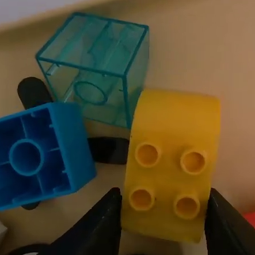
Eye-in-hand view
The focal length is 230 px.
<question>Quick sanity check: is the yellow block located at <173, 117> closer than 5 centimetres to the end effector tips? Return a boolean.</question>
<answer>True</answer>
